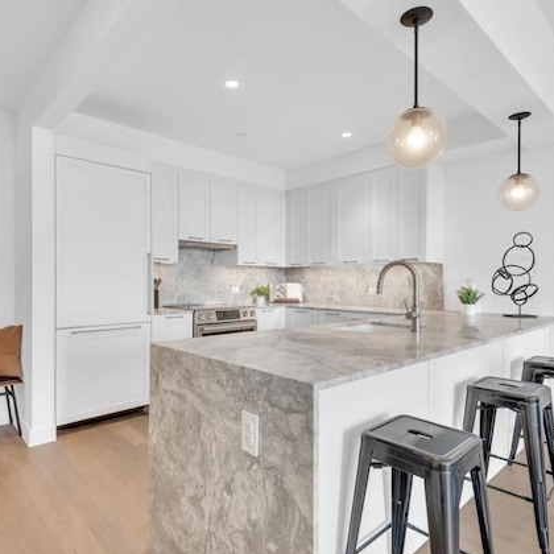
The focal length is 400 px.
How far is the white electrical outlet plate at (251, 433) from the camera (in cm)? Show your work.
Edges: (250, 412), (250, 455)
Actual size: about 14.9 cm
Size in pixels = 455 - 412 = 43 px
Distance from the camera = focal length * actual size / size in pixels = 400 * 14.9 / 43 = 138.6 cm
